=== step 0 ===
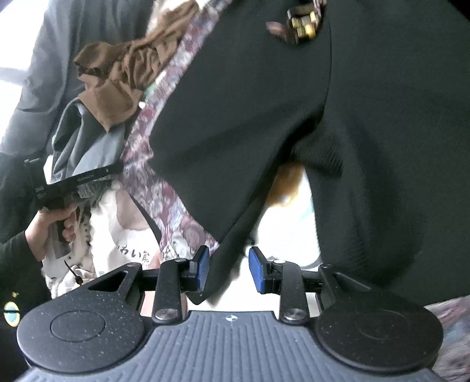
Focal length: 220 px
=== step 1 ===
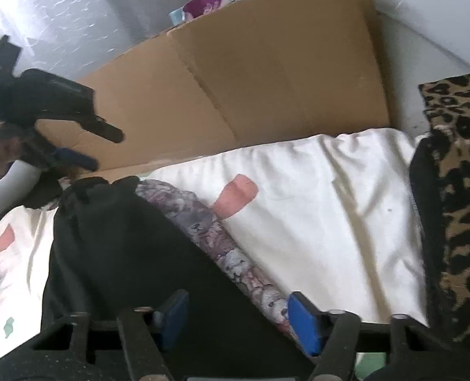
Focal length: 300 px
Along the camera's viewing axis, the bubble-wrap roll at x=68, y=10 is 40.8 centimeters out.
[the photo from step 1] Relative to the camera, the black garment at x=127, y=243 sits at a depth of 34.2 centimeters.
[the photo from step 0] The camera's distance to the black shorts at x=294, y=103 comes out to 16.6 centimeters.
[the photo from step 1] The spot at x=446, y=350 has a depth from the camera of 5.5 centimeters.
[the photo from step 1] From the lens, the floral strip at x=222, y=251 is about 28.2 centimeters away.
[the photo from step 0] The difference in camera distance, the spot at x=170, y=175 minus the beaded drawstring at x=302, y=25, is 10.6 centimeters.
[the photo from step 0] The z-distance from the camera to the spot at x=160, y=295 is 6.4 centimeters.
